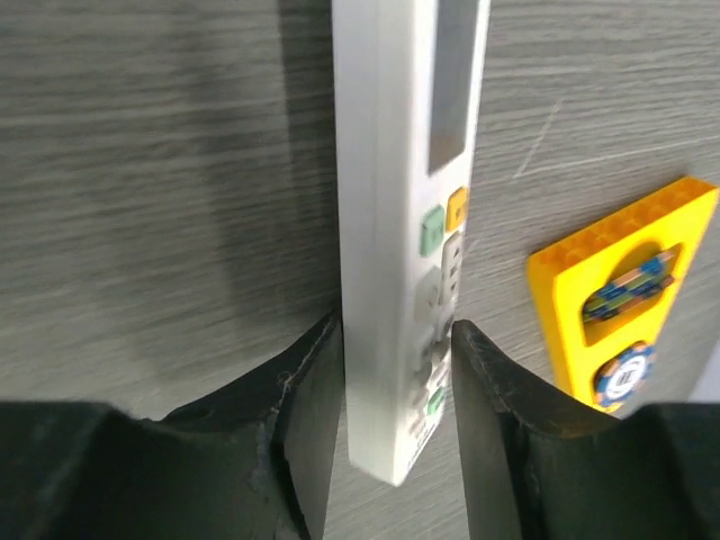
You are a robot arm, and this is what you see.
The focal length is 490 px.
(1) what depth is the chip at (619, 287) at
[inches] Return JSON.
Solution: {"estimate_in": 7.4}
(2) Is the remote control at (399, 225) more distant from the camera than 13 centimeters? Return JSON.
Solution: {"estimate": false}
